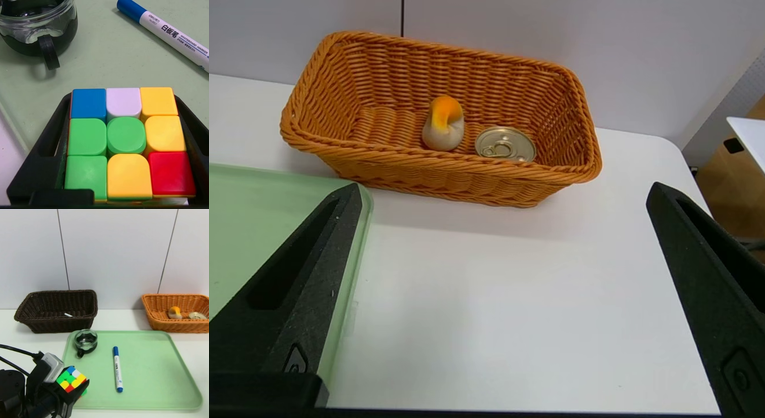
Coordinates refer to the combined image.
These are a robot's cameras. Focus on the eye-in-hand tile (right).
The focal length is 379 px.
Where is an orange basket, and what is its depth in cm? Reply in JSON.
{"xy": [443, 168], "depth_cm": 32.9}
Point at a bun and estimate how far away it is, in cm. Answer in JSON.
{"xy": [442, 122], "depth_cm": 41.2}
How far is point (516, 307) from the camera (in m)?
0.344
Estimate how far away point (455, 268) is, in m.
0.361
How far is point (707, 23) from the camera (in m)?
0.431
